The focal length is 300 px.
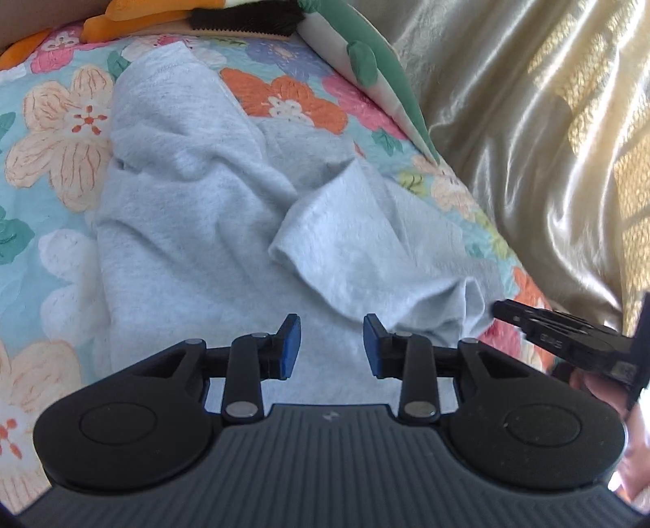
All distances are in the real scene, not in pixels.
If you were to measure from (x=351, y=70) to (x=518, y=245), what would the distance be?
0.50 meters

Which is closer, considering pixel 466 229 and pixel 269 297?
pixel 269 297

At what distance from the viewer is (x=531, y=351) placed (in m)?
0.35

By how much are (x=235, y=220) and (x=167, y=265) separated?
49 mm

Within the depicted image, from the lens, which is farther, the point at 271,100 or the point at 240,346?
the point at 271,100

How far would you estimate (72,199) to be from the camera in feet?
0.53

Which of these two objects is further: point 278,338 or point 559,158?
point 559,158

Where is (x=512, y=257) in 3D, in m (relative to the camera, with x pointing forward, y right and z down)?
(0.446, 0.310, 0.007)

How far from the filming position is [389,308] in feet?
0.59

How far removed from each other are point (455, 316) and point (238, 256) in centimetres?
15.4

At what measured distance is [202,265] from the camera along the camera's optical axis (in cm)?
17.3

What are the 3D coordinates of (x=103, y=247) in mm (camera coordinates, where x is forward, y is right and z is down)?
(149, -138, -4)

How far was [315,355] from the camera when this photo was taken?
18.0cm

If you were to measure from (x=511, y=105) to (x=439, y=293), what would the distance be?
0.57 metres

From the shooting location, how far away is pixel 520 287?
0.41 metres

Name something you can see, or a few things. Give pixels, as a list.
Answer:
- pale grey knit garment [211,211]

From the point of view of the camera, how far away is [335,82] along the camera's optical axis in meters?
0.41

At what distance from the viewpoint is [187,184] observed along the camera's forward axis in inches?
6.31
